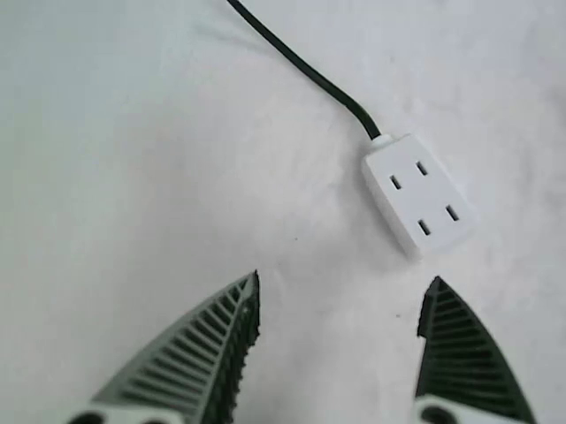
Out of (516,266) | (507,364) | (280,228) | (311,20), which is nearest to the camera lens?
(507,364)

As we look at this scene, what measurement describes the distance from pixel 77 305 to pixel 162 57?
0.497ft

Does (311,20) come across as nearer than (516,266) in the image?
No

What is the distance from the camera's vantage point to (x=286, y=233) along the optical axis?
0.617 feet

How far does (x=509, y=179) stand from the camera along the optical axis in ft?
0.57

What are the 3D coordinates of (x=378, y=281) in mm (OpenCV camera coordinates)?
(40, 30, 171)

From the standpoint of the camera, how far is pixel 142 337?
0.614 feet

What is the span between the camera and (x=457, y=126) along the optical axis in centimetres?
18.8

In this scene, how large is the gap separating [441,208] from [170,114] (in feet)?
0.51

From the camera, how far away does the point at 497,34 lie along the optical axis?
20.0 centimetres

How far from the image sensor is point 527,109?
18.3 cm

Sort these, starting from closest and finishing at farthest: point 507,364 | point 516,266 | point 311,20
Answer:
1. point 507,364
2. point 516,266
3. point 311,20

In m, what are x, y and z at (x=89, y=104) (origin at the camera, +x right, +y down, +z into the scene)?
(-0.119, -0.066, 0.246)

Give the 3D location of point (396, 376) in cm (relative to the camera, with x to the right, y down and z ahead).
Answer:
(4.4, 6.5, 15.7)

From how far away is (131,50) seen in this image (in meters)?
0.25

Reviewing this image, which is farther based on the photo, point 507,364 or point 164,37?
point 164,37

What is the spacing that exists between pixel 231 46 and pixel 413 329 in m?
0.18

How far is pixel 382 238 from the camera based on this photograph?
17.7 cm

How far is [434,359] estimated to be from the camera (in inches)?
3.63

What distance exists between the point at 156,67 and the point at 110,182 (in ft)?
0.25

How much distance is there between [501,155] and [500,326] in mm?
74

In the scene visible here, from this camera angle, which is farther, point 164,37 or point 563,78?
point 164,37

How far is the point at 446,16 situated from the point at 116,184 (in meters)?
0.20
